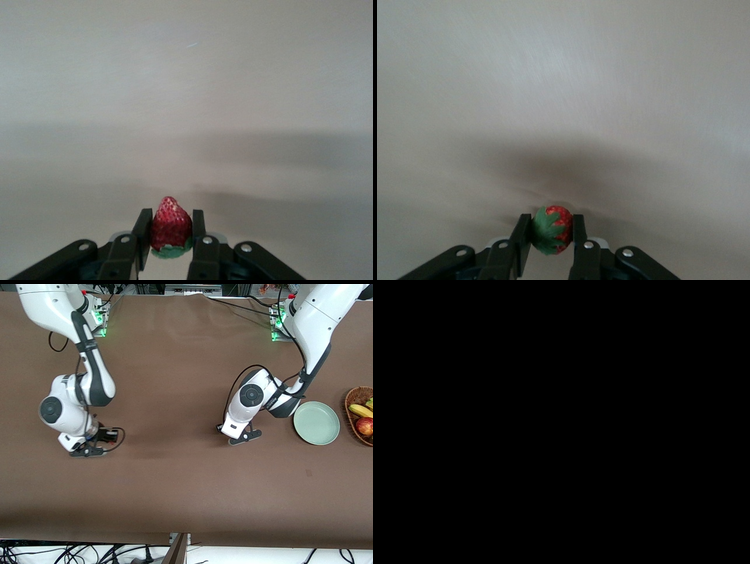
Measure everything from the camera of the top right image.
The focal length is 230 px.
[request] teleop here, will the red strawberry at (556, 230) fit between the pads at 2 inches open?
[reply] yes
